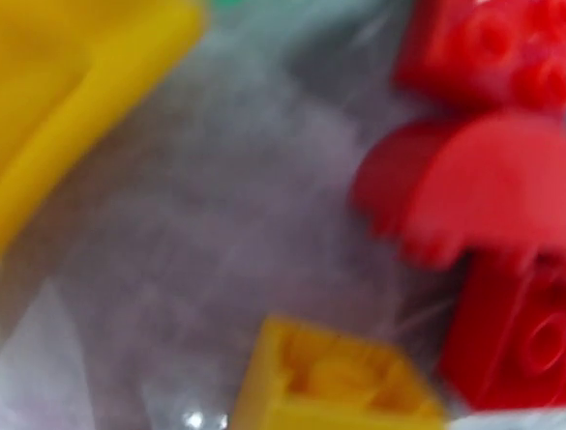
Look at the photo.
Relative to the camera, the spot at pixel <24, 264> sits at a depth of 0.077 metres.
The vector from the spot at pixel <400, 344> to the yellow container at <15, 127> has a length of 0.086 metres.
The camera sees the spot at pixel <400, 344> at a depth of 0.087 metres.
